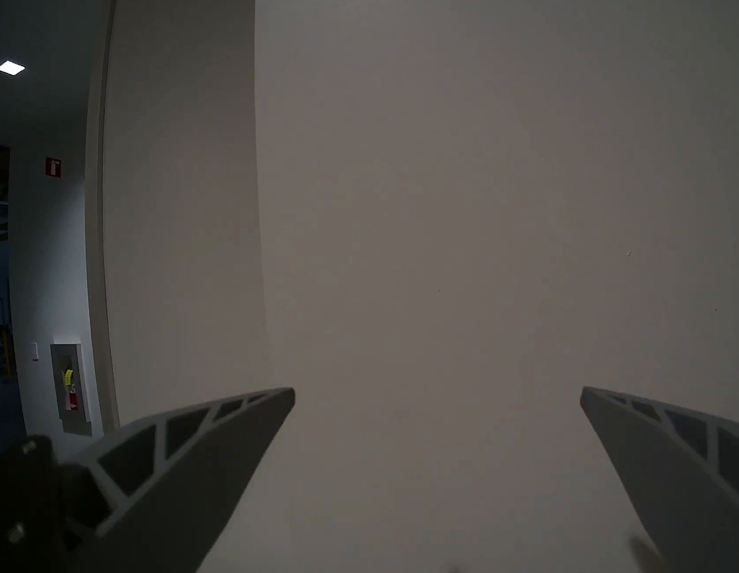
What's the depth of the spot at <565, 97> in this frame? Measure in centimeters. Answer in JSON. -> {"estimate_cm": 16.1}
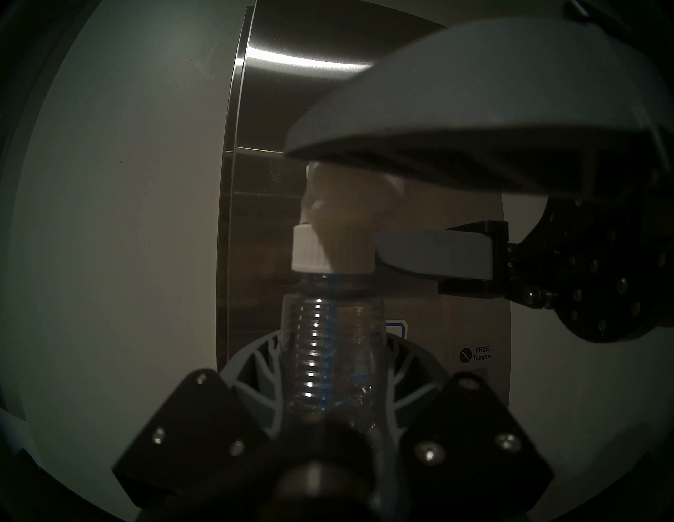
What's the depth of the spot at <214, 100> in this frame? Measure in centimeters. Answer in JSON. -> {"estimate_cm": 24.2}
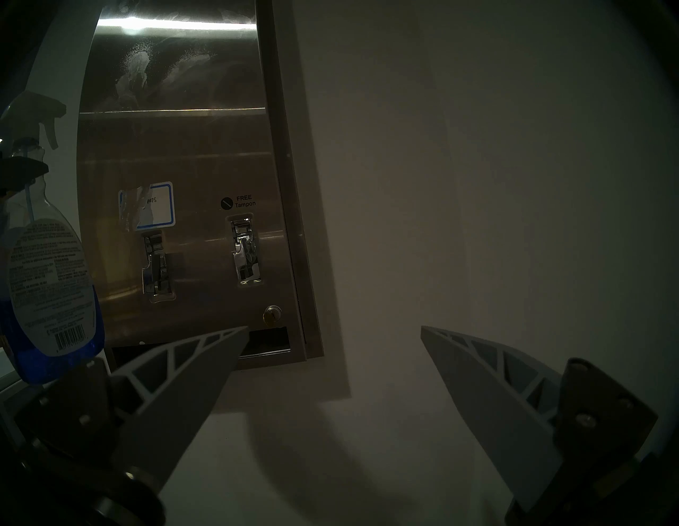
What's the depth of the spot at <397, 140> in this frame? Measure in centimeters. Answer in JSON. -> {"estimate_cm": 38.6}
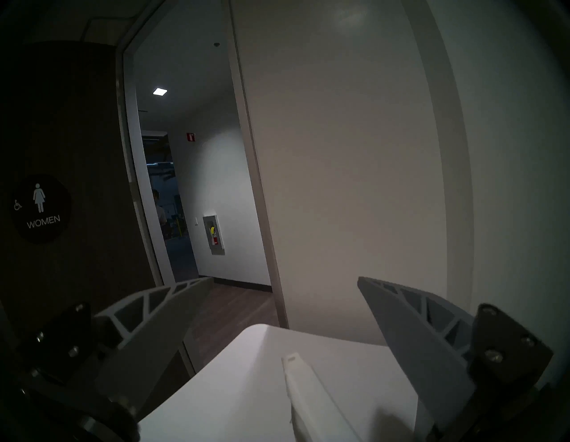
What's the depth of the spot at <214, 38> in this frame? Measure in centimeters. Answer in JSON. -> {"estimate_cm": 153.9}
